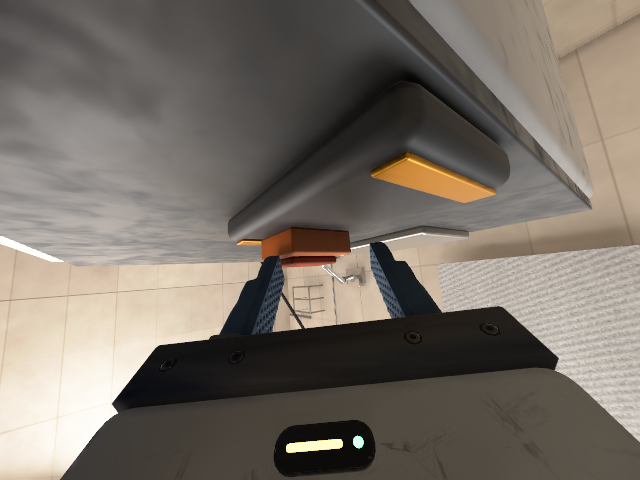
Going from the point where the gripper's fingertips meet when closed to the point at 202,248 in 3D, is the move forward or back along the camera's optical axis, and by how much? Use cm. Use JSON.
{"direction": "forward", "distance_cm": 19.4}

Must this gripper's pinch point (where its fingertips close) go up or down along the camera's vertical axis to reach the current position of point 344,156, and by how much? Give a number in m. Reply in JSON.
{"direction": "up", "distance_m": 0.045}

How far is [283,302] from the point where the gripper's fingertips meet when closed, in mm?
3019

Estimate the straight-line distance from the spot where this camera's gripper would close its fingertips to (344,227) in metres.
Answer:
0.033

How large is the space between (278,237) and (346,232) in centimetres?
5.1

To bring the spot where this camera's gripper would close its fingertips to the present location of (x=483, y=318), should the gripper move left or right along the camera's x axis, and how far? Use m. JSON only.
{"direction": "right", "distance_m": 0.043}

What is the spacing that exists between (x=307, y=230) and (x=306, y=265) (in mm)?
35

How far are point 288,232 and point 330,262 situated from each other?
45 mm

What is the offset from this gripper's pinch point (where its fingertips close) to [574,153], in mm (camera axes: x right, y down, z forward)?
(232, -95, 56)

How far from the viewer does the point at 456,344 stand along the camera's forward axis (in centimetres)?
6.2

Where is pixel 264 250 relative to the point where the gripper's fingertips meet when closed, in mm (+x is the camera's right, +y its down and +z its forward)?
(-47, -7, 20)

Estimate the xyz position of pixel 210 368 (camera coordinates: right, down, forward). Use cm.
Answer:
(-3.1, 3.6, 6.6)

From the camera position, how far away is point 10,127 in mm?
80

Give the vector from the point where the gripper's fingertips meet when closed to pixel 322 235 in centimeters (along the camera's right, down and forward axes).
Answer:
(-0.2, -1.8, 0.2)

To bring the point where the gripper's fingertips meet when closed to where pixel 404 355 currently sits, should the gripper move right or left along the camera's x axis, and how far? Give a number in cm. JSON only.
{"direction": "right", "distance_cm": 1.8}

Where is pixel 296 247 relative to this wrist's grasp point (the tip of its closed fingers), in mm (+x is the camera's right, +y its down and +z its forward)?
(-19, -10, -12)

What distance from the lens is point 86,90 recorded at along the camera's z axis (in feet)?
0.223

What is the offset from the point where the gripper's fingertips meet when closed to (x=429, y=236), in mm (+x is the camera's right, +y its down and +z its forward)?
(147, -20, 163)

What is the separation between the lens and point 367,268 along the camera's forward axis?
6.642 feet

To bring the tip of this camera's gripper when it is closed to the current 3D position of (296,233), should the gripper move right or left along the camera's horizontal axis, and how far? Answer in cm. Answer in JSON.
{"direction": "left", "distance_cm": 1.9}
